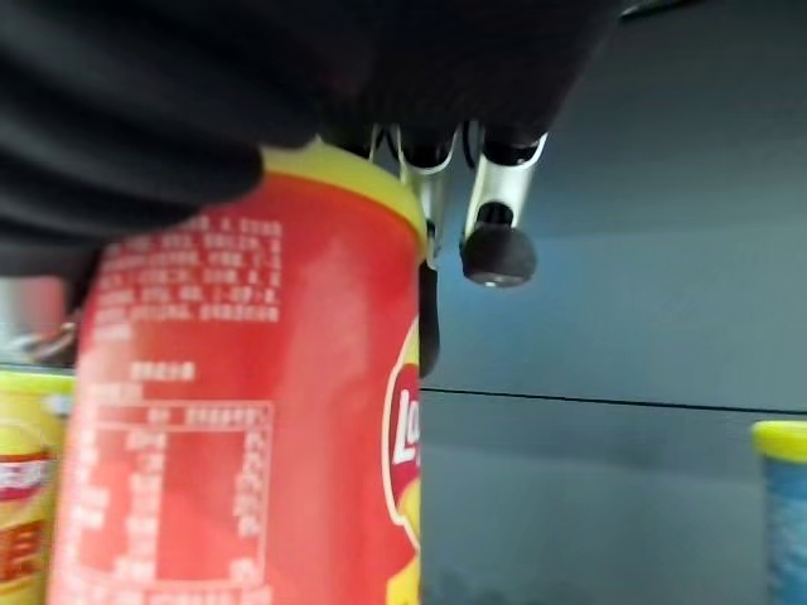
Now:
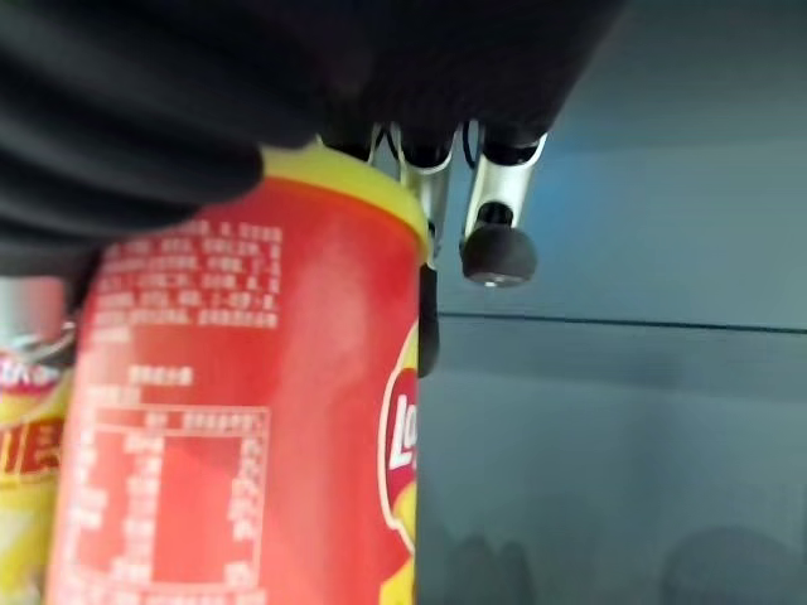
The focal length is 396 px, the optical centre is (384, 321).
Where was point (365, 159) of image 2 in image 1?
on the gripper
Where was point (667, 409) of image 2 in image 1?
[651, 487]
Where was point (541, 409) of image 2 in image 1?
[530, 487]
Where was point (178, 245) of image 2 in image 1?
moved
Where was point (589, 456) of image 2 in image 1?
[580, 537]
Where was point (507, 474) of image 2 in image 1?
[501, 557]
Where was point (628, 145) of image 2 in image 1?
[591, 233]
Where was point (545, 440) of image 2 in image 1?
[536, 520]
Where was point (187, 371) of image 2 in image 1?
moved
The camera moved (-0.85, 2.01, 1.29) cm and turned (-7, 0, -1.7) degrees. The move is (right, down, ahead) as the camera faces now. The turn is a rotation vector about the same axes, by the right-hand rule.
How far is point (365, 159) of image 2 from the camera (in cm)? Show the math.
Same point in image 1: it moves with the camera, so can't triangulate
Depth: about 10.4 cm
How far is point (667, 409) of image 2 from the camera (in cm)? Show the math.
Same point in image 1: (651, 487)
Lens distortion: small
Without the rotation = (651, 487) rotated by (7, 0, 1.7) degrees = (635, 440)
Parallax in x = 635 - 667 = -32 px
Pixels from centre = 635 - 384 = 251 px
Depth = (focal length * move right - pixels from centre * move ahead) / parallax = (396 * (-0.85) - 251 * 1.29) / (-32) = (-336.6 - 323.79) / (-32) = -660.39 / (-32) = 20.6 cm
